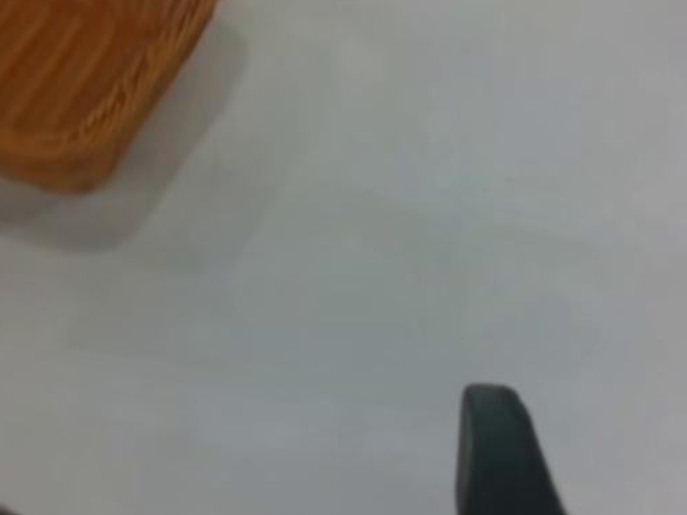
[INFO] farther of the basket located at (59, 53) and the spot at pixel (107, 337): basket located at (59, 53)
[INFO] the spot at pixel (77, 97)–the spot at pixel (445, 289) distance (metres): 0.25
[INFO] true distance the basket located at (59, 53) to the spot at pixel (468, 305) (metres): 0.30
[INFO] measured distance the spot at pixel (107, 337) to the spot at pixel (127, 210) (metres): 0.08
